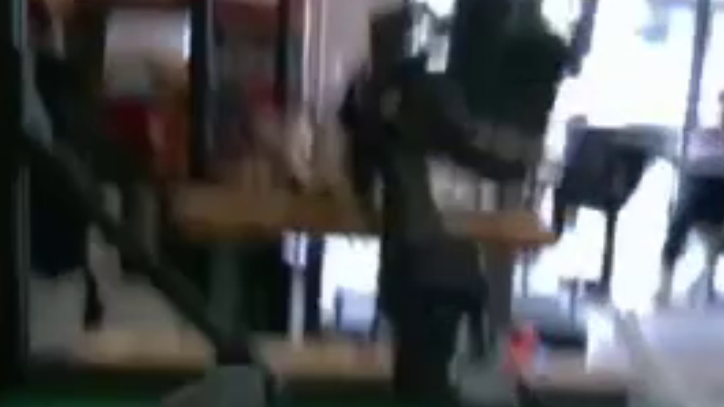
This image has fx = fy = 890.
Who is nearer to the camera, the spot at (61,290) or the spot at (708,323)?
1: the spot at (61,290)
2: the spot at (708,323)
2
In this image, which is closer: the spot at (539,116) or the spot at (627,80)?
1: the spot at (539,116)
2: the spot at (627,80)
1
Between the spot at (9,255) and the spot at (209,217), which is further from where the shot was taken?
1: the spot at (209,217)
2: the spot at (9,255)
1
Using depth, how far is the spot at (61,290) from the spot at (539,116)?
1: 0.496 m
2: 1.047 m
1
